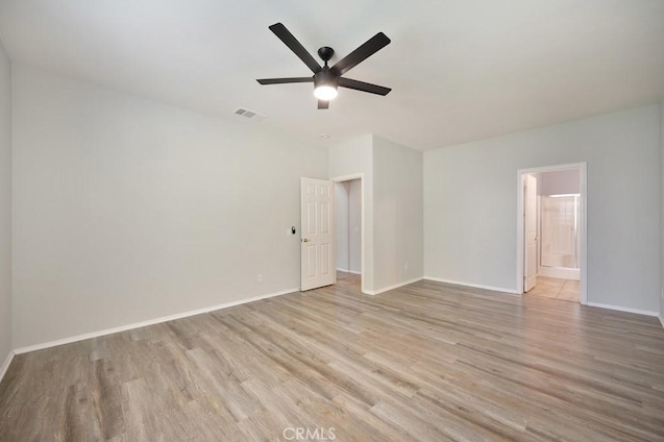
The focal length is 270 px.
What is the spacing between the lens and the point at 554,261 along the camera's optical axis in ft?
21.1

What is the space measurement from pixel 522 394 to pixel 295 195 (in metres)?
4.07

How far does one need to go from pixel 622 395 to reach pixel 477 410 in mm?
1156

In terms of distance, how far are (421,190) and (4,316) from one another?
6.35m

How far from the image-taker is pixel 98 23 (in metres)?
2.15

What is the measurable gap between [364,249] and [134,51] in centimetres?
401

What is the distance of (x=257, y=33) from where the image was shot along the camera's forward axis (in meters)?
2.25

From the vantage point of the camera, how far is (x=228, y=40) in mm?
2330

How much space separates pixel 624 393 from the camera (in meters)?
2.05

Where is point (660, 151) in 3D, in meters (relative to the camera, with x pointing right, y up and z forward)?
(4.34, 0.91, 3.59)

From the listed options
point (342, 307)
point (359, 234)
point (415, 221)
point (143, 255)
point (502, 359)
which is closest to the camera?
point (502, 359)

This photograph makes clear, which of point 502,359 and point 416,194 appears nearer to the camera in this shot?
point 502,359

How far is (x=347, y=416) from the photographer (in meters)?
1.86

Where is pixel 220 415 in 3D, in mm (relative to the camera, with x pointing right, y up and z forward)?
(-767, -1342, 1873)

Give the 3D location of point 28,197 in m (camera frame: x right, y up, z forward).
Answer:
(-3.10, 0.24, 2.78)

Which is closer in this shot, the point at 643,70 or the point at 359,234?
the point at 643,70

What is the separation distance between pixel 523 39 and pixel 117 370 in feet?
15.0

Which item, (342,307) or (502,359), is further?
(342,307)

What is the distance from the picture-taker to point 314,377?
2312mm

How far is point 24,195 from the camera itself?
276 cm

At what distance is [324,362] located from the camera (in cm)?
256

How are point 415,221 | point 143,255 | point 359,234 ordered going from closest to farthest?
point 143,255 < point 415,221 < point 359,234

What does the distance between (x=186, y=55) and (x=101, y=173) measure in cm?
177
